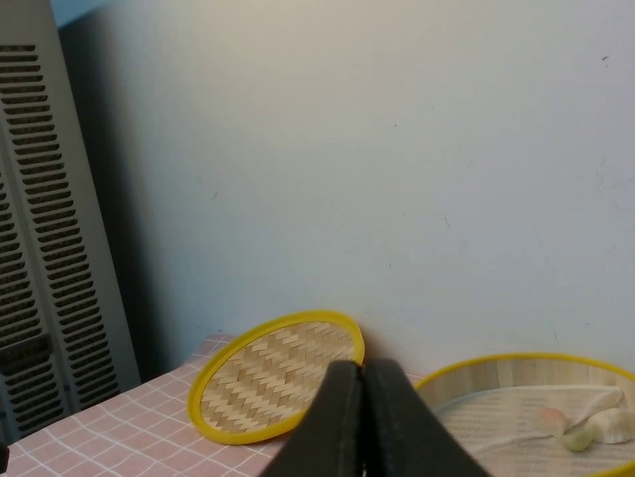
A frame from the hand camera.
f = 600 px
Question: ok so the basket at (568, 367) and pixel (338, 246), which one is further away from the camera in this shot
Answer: pixel (338, 246)

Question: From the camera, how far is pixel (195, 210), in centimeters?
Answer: 109.5 cm

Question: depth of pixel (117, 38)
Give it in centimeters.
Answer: 110.5 cm

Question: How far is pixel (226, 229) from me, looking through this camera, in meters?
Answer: 1.049 m

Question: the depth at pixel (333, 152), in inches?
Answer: 32.7 in

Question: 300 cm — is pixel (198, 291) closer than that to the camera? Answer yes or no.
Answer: yes

